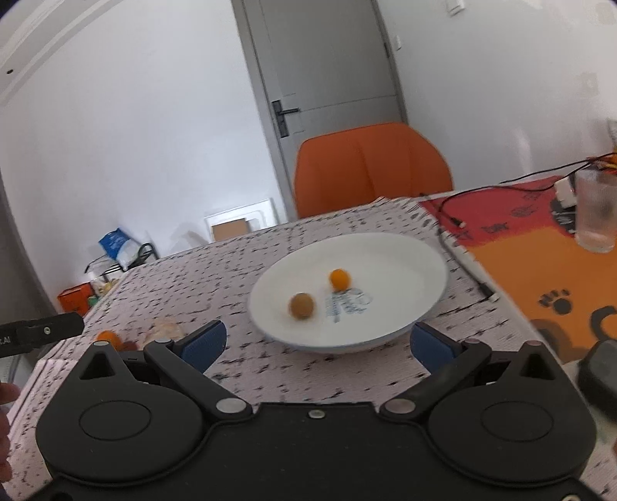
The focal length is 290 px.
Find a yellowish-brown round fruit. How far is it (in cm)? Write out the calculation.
Position in the image: (300, 305)
Opposite edges: (301, 293), (301, 319)
Size in pixels = 319 − 293 = 26 px
True size ≈ 2.7 cm
Distance from the camera = focal length × true size / size in pixels = 290 × 2.7 / 26 = 30.1 cm
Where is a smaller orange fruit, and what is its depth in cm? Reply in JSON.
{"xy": [339, 277], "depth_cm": 32.1}
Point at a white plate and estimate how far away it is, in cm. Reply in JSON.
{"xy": [399, 277], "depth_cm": 31.5}
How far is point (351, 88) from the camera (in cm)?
154.7
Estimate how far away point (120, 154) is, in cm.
158.1
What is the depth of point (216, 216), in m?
1.819
